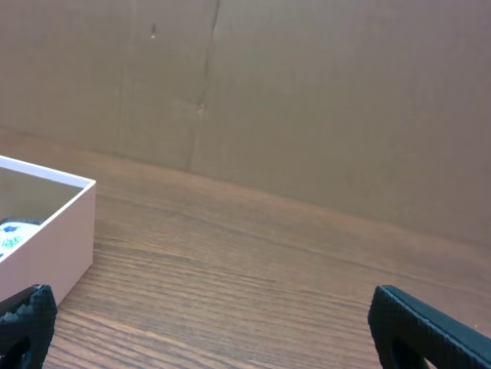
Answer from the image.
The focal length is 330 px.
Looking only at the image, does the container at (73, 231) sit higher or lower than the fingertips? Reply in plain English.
The container at (73, 231) is higher in the image.
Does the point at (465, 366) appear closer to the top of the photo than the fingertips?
No.
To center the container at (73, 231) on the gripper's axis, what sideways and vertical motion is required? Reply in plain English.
It's 12.9 centimetres left and 10.0 centimetres down in the gripper's frame.
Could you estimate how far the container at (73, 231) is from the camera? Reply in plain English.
Estimated at 31.3 centimetres.
